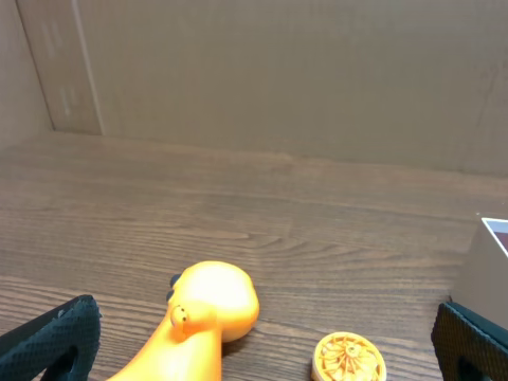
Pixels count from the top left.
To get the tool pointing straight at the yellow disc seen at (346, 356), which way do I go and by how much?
The offset is 5.7 cm right and 14.5 cm down.

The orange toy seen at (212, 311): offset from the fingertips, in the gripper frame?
In the gripper frame, the offset from the fingertips to the orange toy seen at (212, 311) is 3.8 cm left, 10.2 cm down and 10.2 cm forward.

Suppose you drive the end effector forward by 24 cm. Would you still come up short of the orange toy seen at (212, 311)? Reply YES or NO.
NO.

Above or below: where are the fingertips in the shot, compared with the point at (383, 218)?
In the shot, the fingertips are below the point at (383, 218).

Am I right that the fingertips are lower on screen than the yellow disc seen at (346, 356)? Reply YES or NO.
NO.

